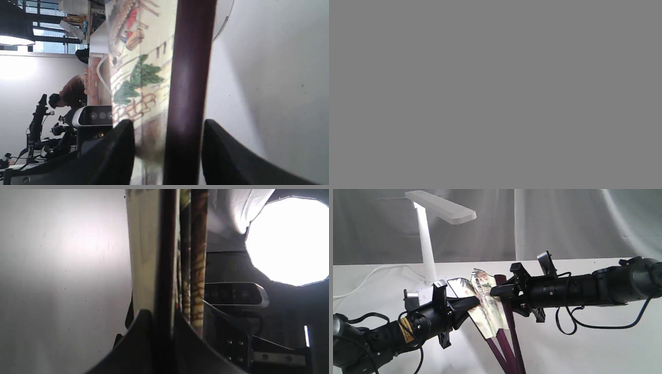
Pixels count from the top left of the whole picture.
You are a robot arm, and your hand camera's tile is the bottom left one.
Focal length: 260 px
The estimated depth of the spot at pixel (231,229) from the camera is 288.7 cm.
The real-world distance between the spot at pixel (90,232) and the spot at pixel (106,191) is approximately 11.0 cm.
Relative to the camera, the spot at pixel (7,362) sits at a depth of 20.6 cm.
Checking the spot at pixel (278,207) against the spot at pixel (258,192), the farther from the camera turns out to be the spot at pixel (278,207).
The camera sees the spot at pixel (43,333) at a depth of 25.9 cm.
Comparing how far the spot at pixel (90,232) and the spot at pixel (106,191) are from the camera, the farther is the spot at pixel (106,191).
